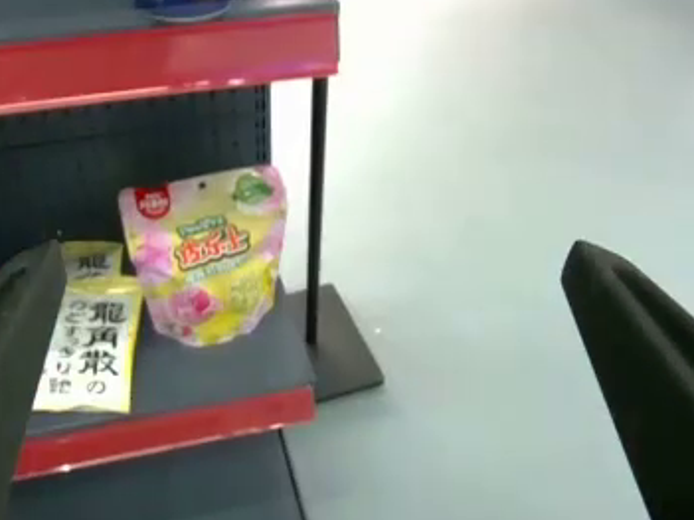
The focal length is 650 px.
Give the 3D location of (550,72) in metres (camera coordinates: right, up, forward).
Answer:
(0.706, 0.655, 2.431)

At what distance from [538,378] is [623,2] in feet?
6.845

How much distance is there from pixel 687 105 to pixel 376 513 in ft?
6.145

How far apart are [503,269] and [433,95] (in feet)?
2.578

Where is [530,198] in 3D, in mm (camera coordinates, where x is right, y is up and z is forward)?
(515, 169, 1940)

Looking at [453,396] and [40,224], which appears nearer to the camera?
[40,224]

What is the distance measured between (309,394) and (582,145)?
1.692m

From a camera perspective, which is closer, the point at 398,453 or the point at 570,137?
the point at 398,453

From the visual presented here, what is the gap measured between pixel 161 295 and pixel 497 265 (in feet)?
3.893

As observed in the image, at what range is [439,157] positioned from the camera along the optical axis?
2025mm

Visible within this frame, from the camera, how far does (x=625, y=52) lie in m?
2.594

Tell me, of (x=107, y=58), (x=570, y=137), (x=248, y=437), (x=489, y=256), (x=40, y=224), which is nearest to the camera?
(x=107, y=58)

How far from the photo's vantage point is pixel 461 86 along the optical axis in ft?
7.584

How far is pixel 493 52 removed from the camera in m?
2.499

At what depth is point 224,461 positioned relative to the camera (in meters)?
1.089

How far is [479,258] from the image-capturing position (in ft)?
5.718

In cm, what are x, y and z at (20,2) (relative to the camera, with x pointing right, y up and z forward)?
(-21.7, 17.2, 41.8)

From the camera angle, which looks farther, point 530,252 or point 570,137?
point 570,137

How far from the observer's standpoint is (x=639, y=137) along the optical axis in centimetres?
221.3

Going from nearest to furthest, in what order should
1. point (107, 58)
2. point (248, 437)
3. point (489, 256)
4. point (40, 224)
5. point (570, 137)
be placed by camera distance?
point (107, 58) < point (40, 224) < point (248, 437) < point (489, 256) < point (570, 137)

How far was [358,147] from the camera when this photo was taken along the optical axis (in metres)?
2.014

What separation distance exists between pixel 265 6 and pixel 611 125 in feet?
6.724

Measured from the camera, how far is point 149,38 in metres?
0.394
